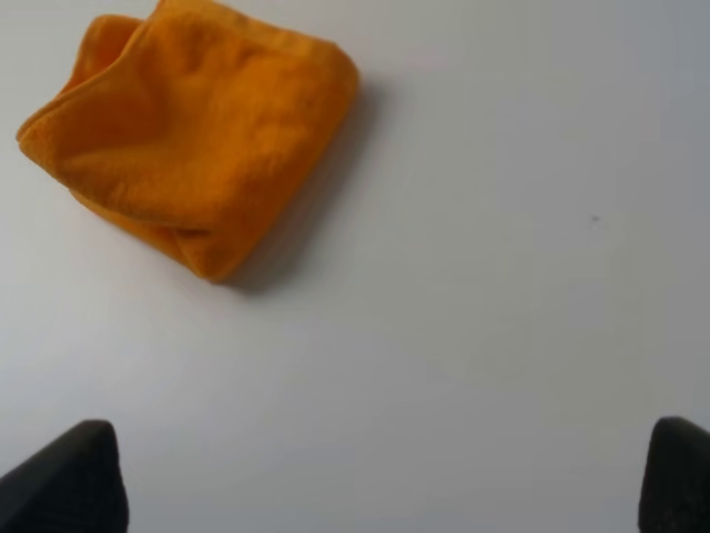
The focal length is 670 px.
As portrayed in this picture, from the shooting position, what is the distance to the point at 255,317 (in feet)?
1.458

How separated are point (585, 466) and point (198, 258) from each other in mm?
258

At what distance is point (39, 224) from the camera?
1.688 feet

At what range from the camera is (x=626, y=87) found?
0.453 meters

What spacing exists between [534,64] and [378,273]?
0.617 ft

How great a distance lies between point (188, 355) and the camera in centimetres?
44.4

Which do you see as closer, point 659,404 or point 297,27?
point 659,404

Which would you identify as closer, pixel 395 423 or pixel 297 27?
pixel 395 423

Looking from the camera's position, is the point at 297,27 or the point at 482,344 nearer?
the point at 482,344

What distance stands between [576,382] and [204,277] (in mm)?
236

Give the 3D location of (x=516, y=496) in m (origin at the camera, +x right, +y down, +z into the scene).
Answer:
(0.090, 0.123, 0.369)

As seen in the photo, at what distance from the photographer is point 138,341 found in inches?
17.96

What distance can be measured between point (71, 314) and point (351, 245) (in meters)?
0.205

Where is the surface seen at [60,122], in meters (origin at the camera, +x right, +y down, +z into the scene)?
(-0.179, -0.091, 0.413)

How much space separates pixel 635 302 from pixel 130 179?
316 millimetres

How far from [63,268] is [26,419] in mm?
110

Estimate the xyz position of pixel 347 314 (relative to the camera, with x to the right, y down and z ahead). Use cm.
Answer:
(-0.3, 2.8, 43.1)

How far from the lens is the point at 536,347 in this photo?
398mm

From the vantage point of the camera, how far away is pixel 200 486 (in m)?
0.407

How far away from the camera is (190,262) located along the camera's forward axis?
1.419 ft

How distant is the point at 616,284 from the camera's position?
1.321 ft
